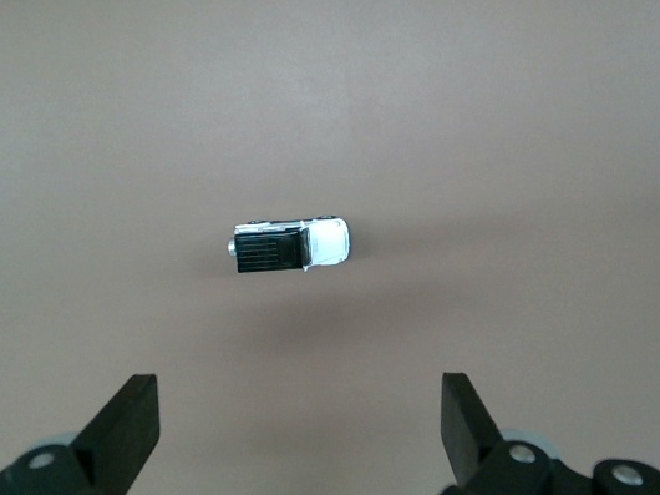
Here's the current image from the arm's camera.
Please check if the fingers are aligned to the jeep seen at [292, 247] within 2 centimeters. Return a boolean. False
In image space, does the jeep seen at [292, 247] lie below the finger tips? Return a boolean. False
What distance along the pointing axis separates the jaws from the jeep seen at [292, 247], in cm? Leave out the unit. 35.0
